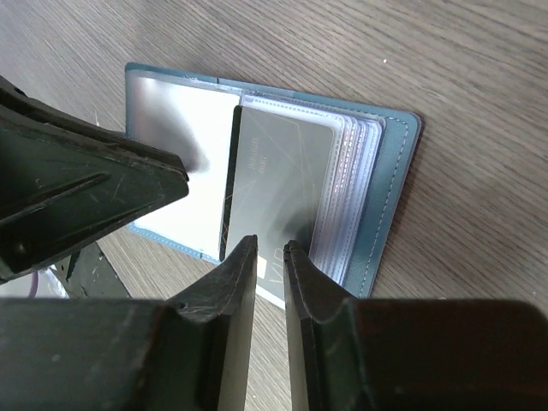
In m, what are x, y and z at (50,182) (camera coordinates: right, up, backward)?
(-0.092, 0.009, -0.136)

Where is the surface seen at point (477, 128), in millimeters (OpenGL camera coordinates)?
(69, 26, -113)

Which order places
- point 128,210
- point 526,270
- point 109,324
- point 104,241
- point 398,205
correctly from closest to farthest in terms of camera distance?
1. point 109,324
2. point 526,270
3. point 398,205
4. point 128,210
5. point 104,241

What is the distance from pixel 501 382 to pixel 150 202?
0.499ft

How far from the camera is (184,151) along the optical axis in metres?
0.187

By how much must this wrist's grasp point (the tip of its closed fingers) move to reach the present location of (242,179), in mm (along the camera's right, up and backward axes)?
(-13, 31, -16)

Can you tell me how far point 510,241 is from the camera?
11.2 centimetres

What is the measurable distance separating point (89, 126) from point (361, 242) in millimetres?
136

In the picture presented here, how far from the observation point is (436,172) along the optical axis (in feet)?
0.403

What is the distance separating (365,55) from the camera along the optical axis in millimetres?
132

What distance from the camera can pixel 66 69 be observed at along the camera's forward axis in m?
0.296

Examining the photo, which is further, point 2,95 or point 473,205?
point 2,95

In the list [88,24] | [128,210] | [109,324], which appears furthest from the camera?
[88,24]

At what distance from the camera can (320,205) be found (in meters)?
0.143

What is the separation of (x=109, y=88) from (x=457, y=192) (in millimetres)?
251

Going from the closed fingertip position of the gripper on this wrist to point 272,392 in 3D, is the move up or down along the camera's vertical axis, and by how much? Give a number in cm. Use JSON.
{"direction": "down", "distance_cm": 9.2}

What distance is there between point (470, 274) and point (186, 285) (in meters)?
0.176

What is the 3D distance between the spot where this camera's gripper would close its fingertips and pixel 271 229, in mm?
13

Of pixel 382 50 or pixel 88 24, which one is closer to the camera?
pixel 382 50

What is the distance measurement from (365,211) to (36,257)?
13.8cm

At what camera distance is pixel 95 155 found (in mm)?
140

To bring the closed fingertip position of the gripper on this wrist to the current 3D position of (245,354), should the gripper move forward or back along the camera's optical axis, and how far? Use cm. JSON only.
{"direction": "back", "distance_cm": 4.1}

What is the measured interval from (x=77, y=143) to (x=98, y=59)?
163 mm

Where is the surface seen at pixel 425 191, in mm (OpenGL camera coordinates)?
(57, 5, -126)

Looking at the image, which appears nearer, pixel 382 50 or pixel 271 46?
pixel 382 50

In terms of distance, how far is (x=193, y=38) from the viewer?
0.191 m

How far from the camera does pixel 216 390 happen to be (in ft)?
0.219
